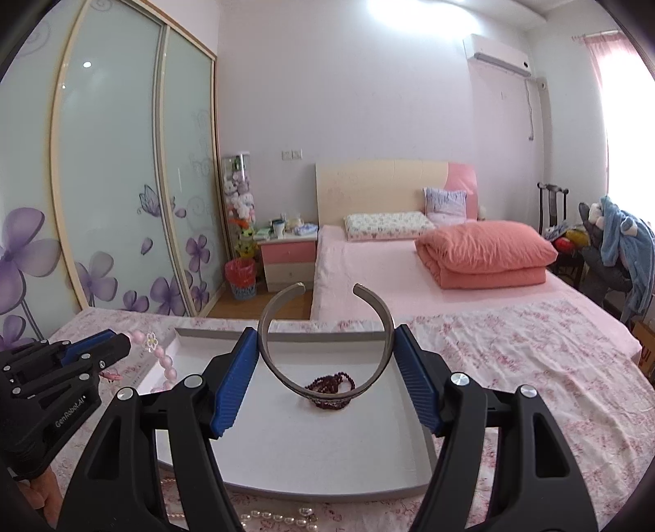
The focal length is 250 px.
Prompt: For this image, determine the depth of the tray located at x=311, y=442. Report lengths in meters. Leave out the unit.
Response: 0.20

Prompt: Estimate the camera's range to the surface at x=432, y=284. Report lengths in meters. Leave out the unit.
Response: 1.13

Prompt: Work out how far the surface at x=218, y=194 is from the camera's viewpoint. Report lengths in meters. Leave out the unit.
Response: 2.07

